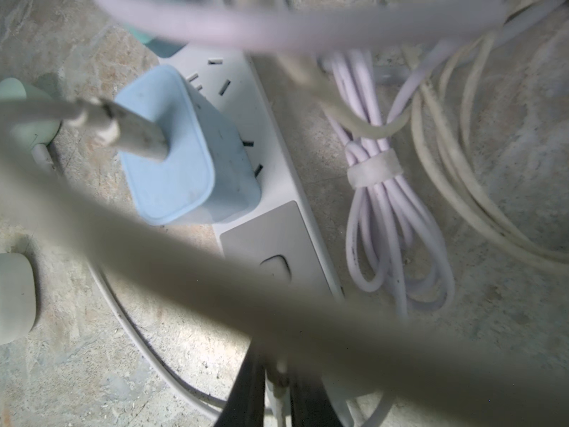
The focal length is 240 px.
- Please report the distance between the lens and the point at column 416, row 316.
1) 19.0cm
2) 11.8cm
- 2) 11.8cm
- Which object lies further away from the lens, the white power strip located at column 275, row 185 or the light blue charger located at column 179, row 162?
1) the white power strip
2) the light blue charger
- 1) the white power strip
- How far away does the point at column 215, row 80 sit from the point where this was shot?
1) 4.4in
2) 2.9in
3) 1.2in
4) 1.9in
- 1) 4.4in
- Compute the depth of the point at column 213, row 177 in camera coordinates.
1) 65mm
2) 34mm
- 1) 65mm
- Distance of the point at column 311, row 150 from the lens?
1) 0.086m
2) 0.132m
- 2) 0.132m
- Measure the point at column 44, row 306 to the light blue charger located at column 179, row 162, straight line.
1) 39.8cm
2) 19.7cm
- 2) 19.7cm
